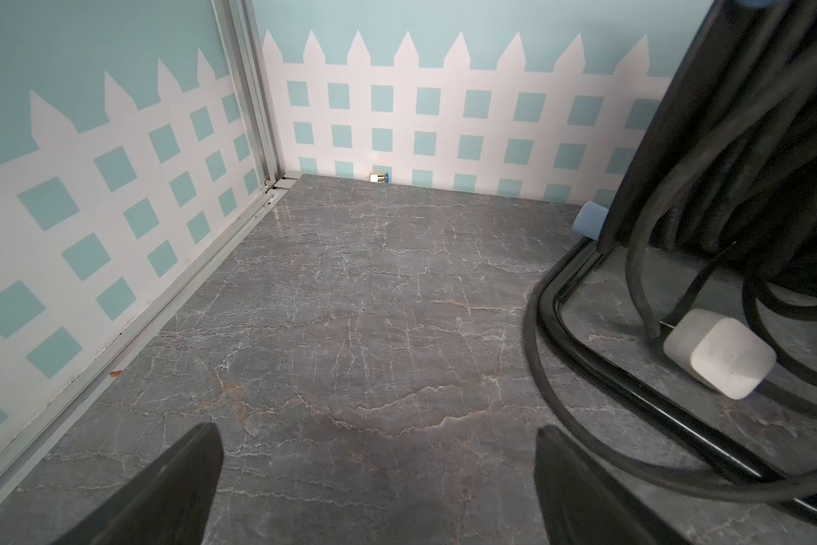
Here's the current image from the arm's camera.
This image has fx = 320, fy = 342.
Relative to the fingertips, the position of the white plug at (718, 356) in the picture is higher.
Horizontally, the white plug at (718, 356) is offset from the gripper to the right.
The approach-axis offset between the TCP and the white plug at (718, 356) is 9 cm.
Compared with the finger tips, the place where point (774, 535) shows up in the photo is lower.
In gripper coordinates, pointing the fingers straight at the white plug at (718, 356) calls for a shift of 21 cm to the right and 5 cm down.
